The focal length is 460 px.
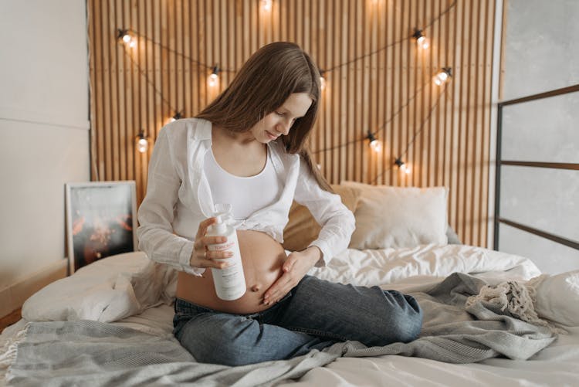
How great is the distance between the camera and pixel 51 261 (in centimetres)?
301

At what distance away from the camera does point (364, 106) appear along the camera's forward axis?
3.57 meters

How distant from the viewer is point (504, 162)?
349 centimetres

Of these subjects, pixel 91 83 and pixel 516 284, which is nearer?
pixel 516 284

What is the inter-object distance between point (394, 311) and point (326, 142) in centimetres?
224

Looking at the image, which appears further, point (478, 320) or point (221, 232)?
point (478, 320)

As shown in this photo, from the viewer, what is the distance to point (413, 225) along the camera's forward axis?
2973 millimetres

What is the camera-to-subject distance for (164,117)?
11.6 feet

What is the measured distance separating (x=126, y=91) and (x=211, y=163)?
219 centimetres

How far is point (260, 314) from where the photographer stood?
1552 mm

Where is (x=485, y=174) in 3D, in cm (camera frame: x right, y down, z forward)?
(154, -15, 361)

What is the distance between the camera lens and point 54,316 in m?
1.64

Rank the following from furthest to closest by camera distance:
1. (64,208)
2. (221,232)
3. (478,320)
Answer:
1. (64,208)
2. (478,320)
3. (221,232)

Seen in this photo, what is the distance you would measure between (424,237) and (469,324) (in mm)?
1498

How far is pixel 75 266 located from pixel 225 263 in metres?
2.38

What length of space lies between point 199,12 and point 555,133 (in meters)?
2.84

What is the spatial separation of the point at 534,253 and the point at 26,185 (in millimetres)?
3656

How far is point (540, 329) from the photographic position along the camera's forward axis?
148 centimetres

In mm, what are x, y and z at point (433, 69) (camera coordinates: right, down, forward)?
(1099, -943, 3527)

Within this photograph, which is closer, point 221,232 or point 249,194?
point 221,232

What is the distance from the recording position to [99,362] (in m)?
1.32

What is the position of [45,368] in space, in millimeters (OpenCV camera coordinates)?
(-690, 493, 1306)

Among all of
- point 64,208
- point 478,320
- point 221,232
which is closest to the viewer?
point 221,232
